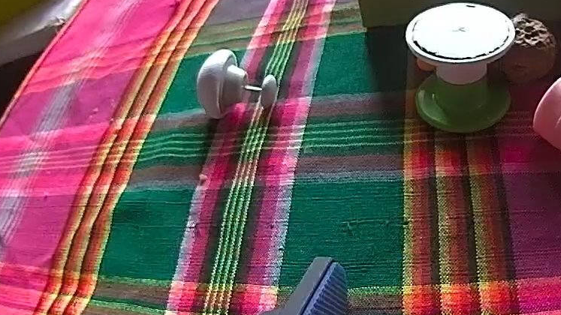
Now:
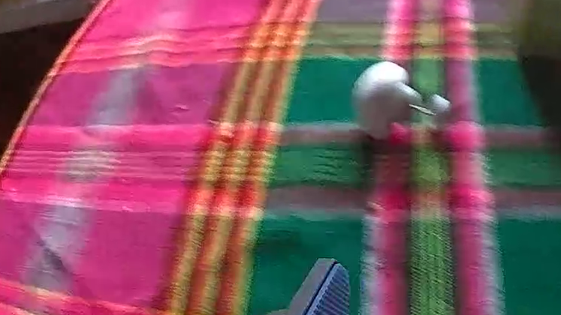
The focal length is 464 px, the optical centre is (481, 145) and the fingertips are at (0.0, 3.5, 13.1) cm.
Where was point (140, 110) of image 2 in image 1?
[69, 117]
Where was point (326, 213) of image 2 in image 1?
[167, 185]
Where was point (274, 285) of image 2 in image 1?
[123, 246]
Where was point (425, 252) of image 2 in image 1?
[229, 215]
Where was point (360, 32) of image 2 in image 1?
[239, 28]
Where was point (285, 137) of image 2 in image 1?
[154, 125]
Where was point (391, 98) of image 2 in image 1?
[215, 82]
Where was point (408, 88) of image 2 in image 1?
[241, 72]
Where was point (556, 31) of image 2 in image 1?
out of view
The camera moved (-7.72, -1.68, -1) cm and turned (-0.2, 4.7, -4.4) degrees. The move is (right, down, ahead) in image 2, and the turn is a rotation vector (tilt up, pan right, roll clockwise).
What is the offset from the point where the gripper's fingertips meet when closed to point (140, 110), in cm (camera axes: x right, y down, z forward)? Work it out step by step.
In image 1: (69, 117)
Lens distortion: too large to triangulate
Depth ~ 15.7 cm
Right of the camera ~ -14.4 cm
Down from the camera ~ -1.5 cm
Offset = (right, down, depth) - fingertips = (-14.4, -1.5, 15.7) - (0.0, 3.5, 13.1) = (-14.4, -5.0, 2.6) cm
If I closed now, would that point be between the fingertips? no
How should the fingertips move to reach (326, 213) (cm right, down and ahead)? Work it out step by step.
In image 1: (167, 185)
Lens distortion: too large to triangulate
Depth ~ 14.1 cm
Right of the camera ~ -4.9 cm
Down from the camera ~ 2.2 cm
Offset = (right, down, depth) - fingertips = (-4.9, 2.2, 14.1) - (0.0, 3.5, 13.1) = (-4.9, -1.3, 1.0) cm
If I closed now, would that point be between the fingertips? maybe
